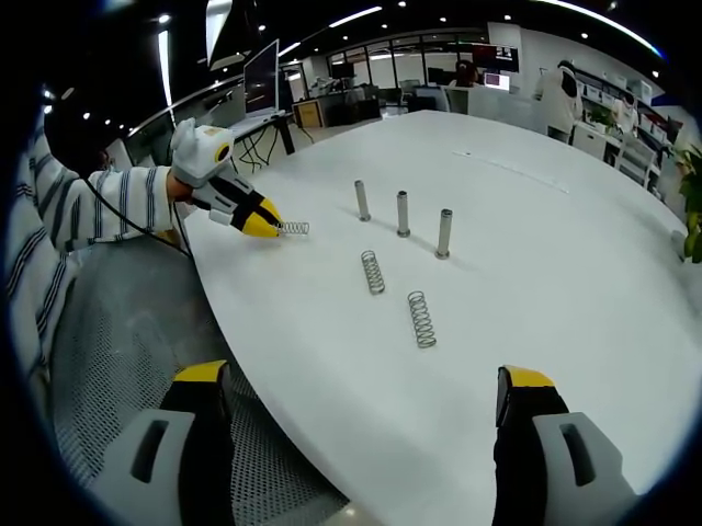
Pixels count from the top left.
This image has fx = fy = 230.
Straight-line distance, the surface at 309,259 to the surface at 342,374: 6 inches.
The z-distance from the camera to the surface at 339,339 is 8 inches.
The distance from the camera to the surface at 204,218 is 18 inches.
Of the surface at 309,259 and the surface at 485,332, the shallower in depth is the surface at 485,332.
